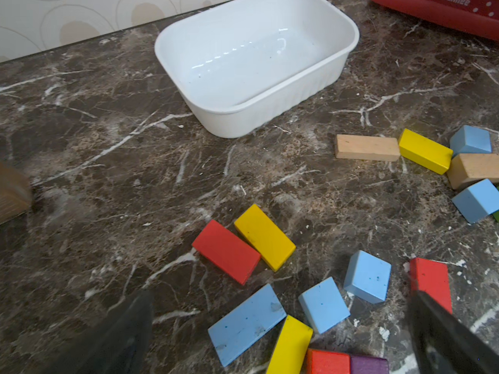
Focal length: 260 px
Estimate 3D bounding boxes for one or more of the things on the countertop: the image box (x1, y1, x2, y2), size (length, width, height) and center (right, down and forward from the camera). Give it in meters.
1. blue wooden block: [344, 250, 391, 303]; [0.033, 0.032, 0.030]; [0.104, 0.077, 0.233] m
2. yellow wooden block: [398, 129, 453, 175]; [0.061, 0.031, 0.015]; [0.211, -0.040, 0.290] m

